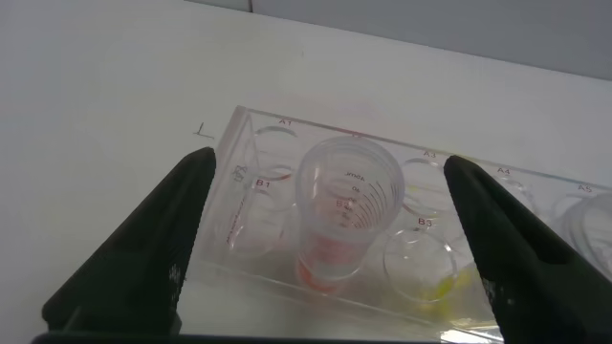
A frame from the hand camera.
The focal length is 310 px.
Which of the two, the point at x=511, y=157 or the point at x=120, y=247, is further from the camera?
the point at x=511, y=157
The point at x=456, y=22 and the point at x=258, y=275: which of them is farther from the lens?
the point at x=456, y=22
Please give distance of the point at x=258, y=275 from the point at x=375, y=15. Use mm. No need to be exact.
248 millimetres
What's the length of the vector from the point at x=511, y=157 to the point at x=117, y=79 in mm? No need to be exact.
330 millimetres
